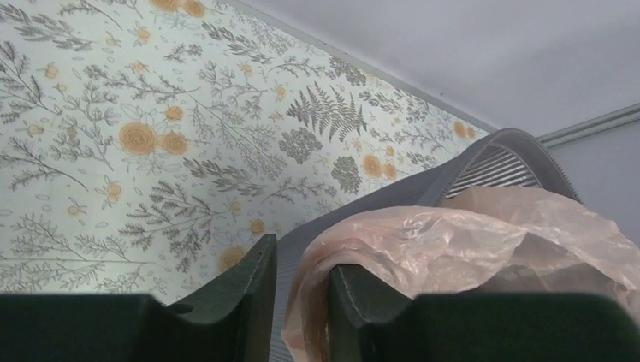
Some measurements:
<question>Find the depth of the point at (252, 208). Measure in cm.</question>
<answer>Roughly 46.8 centimetres.</answer>
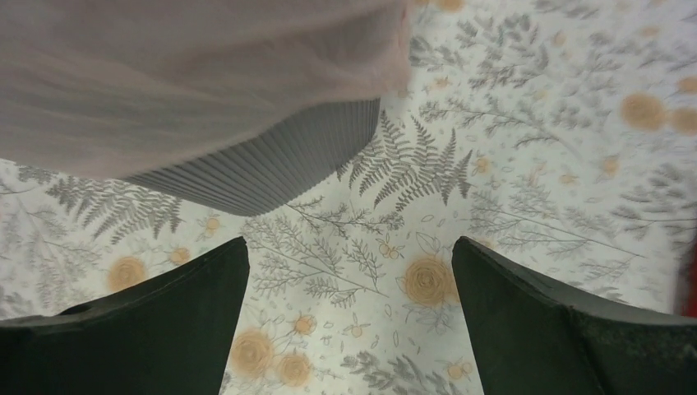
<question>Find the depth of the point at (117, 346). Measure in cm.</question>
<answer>Roughly 6.7 centimetres.</answer>
